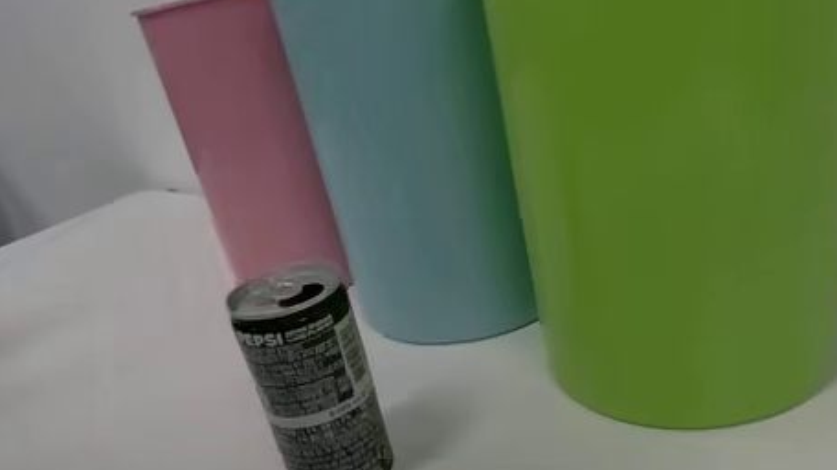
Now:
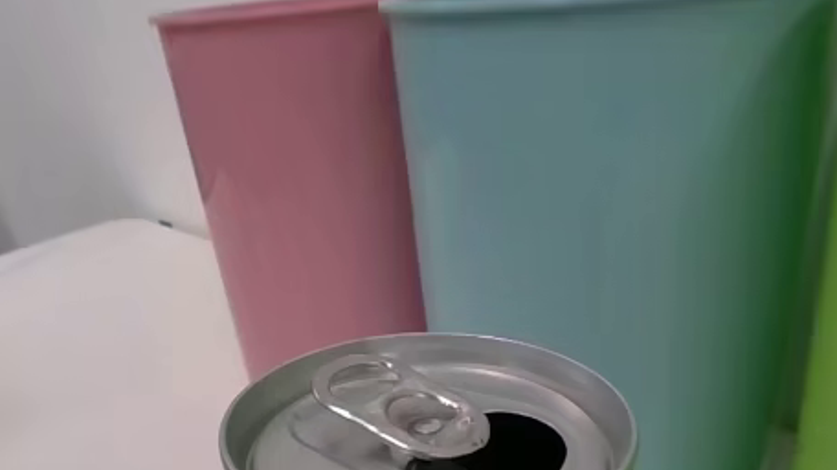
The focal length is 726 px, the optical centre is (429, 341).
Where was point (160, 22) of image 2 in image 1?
[139, 15]
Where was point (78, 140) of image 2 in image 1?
[94, 131]
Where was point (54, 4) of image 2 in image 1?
[64, 20]
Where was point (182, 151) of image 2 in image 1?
[176, 126]
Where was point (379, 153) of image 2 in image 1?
[282, 86]
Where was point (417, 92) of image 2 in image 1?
[278, 37]
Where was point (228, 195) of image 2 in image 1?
[191, 128]
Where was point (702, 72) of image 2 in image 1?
[411, 4]
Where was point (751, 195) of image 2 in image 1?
[463, 72]
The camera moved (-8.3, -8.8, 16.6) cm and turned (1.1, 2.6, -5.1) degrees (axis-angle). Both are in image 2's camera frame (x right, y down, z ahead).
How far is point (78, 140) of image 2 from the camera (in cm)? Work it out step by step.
In image 1: (94, 131)
Lens distortion: small
Without the rotation = (94, 131) rotated by (-1.1, -2.6, 5.1) degrees = (75, 111)
Parallax in y = 111 - 140 = -29 px
Pixels from centre = 111 - 341 = -230 px
Depth = (focal length × move down - pixels from centre × move ahead) / parallax = (726 × (-8.8) - (-230) × 16.6) / (-29) = (-6388.8 - (-3818)) / (-29) = -2570.8 / (-29) = 88.6 cm
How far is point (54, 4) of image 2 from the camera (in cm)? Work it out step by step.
In image 1: (64, 20)
Lens distortion: small
Without the rotation = (64, 20) rotated by (-1.1, -2.6, 5.1) degrees = (55, -4)
Parallax in y = -4 - 4 = -8 px, too small to triangulate
Estimated depth ≈ 76.6 cm
